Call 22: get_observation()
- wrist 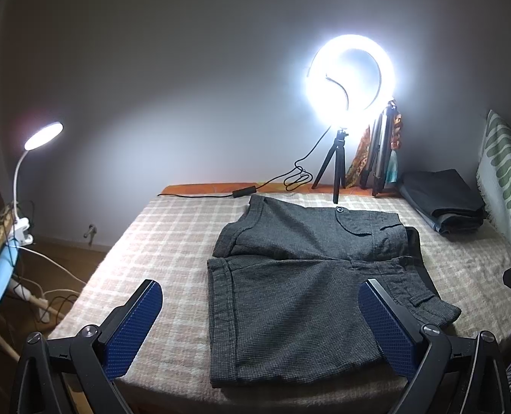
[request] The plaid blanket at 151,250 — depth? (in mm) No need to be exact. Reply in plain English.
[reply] From the lens, the plaid blanket at 151,250 is about 462 millimeters away.
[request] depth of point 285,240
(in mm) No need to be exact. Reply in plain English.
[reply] Measured from the camera, point 285,240 is 445 millimeters away.
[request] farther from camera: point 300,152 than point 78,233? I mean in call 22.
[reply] nope
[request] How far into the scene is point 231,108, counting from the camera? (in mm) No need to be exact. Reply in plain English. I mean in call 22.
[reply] The range from the camera to point 231,108 is 643 millimeters.
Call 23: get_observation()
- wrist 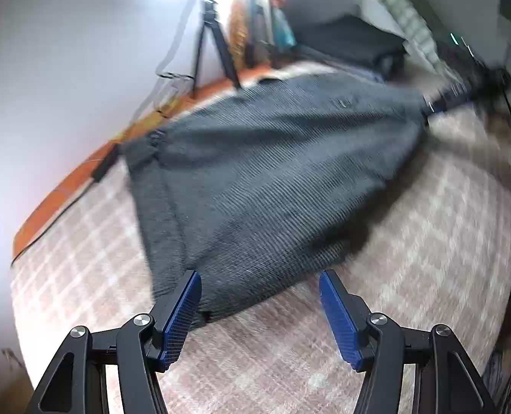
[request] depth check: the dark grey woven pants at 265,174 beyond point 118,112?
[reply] nope
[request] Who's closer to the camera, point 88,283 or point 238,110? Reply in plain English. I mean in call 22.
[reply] When point 88,283 and point 238,110 are compared by distance to the camera, the closer is point 88,283.
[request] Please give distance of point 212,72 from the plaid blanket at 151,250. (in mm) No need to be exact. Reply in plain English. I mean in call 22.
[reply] The segment joining point 212,72 and the plaid blanket at 151,250 has a length of 513 millimeters.
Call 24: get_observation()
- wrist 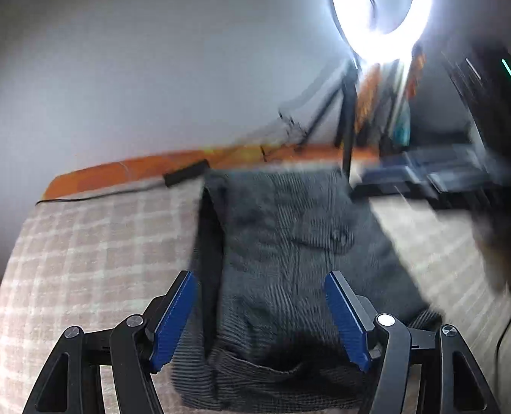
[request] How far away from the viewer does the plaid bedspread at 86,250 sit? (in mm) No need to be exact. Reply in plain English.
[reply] Looking through the camera, the plaid bedspread at 86,250 is about 215 millimeters away.
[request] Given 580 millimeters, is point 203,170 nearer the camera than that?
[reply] yep
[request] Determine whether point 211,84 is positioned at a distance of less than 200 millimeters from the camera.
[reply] nope
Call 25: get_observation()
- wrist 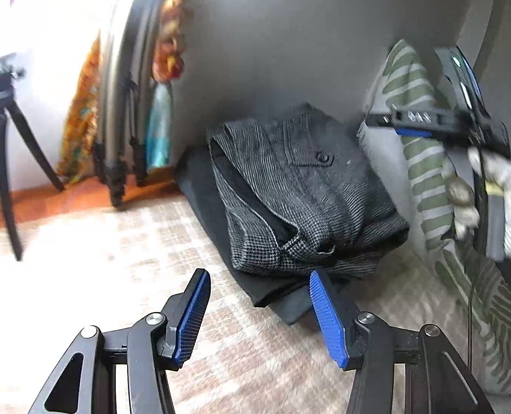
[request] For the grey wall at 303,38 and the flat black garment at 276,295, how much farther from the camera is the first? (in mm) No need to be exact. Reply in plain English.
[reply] The extra depth of the grey wall at 303,38 over the flat black garment at 276,295 is 137 millimeters.
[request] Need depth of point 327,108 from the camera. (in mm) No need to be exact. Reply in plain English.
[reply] By my estimate, point 327,108 is 477 millimeters from the camera.
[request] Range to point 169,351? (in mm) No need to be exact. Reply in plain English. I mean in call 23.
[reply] Point 169,351 has a depth from the camera of 65 millimeters.
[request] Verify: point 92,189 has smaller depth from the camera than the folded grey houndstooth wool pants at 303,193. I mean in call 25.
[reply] nope
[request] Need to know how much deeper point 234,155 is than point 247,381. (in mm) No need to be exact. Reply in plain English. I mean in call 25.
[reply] Compared with point 247,381, point 234,155 is farther from the lens by 117 millimeters.
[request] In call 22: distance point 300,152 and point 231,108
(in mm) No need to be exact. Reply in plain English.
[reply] The actual distance between point 300,152 and point 231,108 is close to 248 millimeters.
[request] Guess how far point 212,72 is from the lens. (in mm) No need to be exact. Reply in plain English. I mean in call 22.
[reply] Point 212,72 has a depth from the camera of 591 millimeters.
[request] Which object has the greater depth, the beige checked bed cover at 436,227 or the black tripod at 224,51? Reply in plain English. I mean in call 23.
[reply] Between the black tripod at 224,51 and the beige checked bed cover at 436,227, the one that lies farther from the camera is the black tripod.
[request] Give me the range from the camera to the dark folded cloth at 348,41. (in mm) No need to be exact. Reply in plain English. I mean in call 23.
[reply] The dark folded cloth at 348,41 appears at a camera distance of 414 millimeters.
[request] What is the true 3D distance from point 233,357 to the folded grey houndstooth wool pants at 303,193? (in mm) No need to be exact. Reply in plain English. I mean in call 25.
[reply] The estimated distance from the folded grey houndstooth wool pants at 303,193 to point 233,357 is 171 millimeters.
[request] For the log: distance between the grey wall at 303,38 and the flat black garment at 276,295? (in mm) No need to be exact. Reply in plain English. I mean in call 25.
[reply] The real-world distance between the grey wall at 303,38 and the flat black garment at 276,295 is approximately 405 millimeters.
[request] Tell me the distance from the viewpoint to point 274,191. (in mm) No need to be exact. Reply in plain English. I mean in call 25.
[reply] The estimated depth of point 274,191 from the camera is 233 millimeters.
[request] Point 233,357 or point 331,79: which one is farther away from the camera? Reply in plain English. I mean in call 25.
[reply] Out of point 233,357 and point 331,79, the one further from the camera is point 331,79.
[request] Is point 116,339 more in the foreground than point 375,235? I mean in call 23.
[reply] yep
